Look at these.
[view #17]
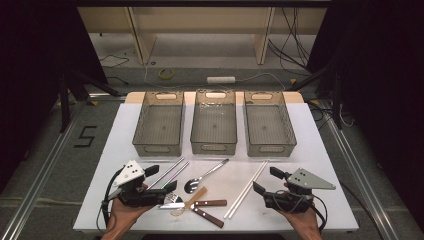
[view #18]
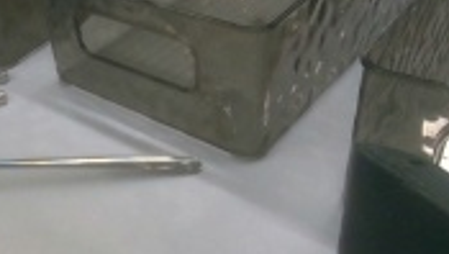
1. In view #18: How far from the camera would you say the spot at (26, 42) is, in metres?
0.376 m
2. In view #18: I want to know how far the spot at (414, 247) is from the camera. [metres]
0.088 m
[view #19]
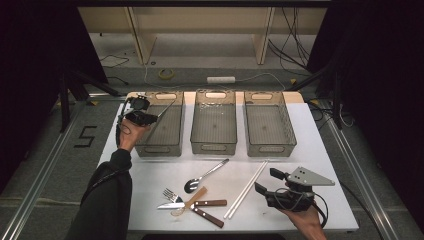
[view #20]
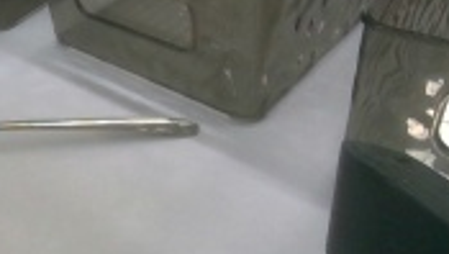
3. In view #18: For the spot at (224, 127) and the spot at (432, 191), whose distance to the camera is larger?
the spot at (224, 127)
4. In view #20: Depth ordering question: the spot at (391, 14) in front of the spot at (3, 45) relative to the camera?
yep
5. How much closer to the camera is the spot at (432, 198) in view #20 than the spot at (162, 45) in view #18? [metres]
0.218 m
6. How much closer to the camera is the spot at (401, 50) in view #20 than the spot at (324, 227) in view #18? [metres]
0.049 m
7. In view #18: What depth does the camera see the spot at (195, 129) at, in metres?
0.303 m
